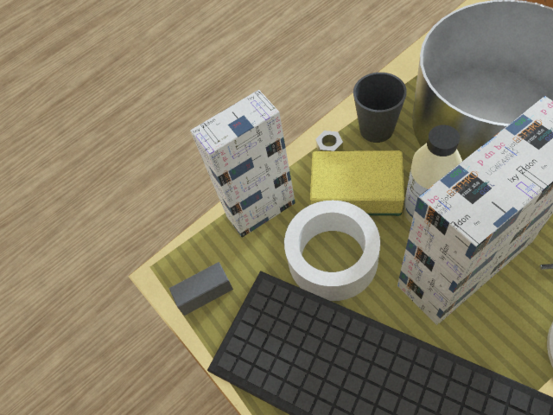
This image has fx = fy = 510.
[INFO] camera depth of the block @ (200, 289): 59.7 cm
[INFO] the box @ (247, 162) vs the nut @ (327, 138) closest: The box
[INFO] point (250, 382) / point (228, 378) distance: 2.5 cm
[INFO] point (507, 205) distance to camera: 41.4 cm
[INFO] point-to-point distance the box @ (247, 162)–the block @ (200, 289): 16.3 cm
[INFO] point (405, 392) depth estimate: 53.0 cm
